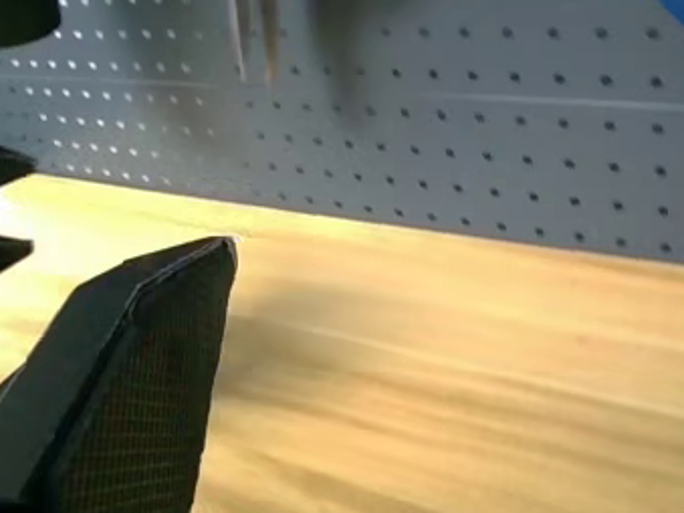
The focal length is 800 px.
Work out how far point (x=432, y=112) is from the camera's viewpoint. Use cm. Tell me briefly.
Close to 45.7 centimeters.
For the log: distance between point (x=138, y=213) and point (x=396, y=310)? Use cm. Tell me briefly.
It's about 27.2 centimeters.
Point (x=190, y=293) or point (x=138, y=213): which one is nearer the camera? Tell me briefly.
Looks like point (x=190, y=293).
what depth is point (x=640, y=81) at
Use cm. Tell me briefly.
37.0 centimeters from the camera.
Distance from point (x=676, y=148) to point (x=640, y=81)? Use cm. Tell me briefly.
Roughly 4.1 centimeters in a straight line.
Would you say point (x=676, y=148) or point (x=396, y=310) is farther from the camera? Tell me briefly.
Looks like point (x=396, y=310).
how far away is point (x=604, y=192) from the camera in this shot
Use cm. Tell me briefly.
Approximately 42.5 centimeters.
